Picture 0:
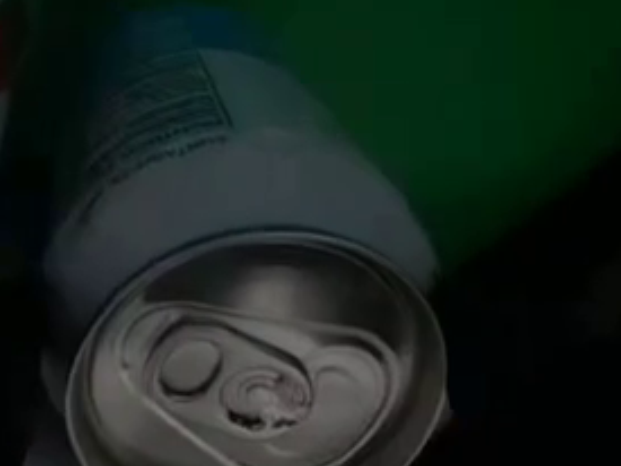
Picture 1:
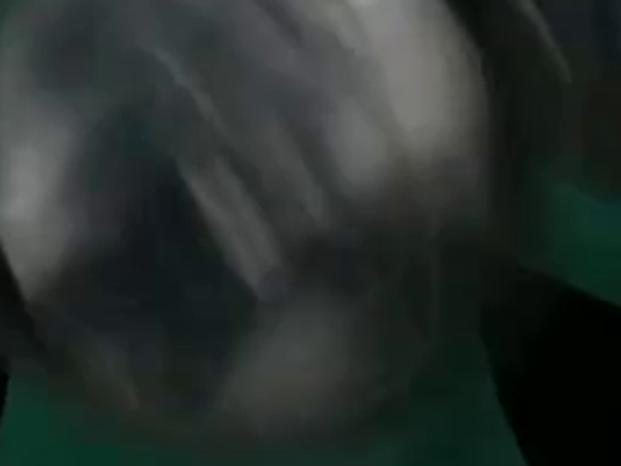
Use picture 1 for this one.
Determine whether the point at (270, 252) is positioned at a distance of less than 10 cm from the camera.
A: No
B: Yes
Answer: B
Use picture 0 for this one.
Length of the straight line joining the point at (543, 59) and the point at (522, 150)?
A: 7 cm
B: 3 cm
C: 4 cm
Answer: B
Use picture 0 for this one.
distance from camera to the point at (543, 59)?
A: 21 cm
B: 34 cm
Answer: A
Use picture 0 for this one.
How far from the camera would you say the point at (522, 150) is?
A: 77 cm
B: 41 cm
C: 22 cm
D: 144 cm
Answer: C
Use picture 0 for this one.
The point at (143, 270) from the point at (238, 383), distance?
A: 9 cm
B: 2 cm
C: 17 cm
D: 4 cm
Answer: B
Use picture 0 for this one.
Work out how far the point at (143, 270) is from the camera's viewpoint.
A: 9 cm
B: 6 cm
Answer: A
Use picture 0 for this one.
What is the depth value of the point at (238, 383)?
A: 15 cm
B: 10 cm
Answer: B
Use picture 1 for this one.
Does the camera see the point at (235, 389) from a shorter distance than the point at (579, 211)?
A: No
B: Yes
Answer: B
